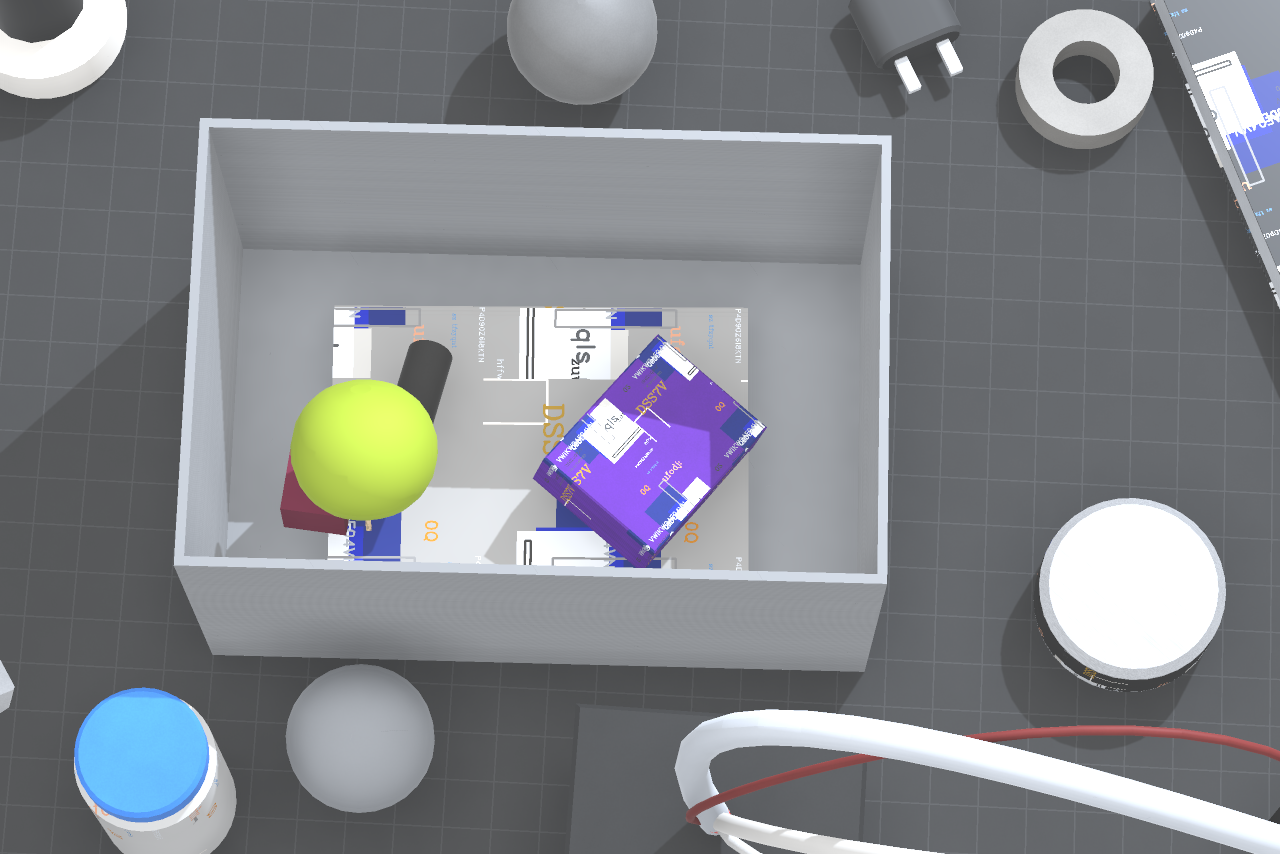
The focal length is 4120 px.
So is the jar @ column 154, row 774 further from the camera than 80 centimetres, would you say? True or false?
True
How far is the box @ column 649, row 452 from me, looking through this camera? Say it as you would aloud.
One hundred eighty-seven centimetres
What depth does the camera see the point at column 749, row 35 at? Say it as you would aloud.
One hundred ninety-eight centimetres
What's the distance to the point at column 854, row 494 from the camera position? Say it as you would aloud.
One hundred ninety-one centimetres
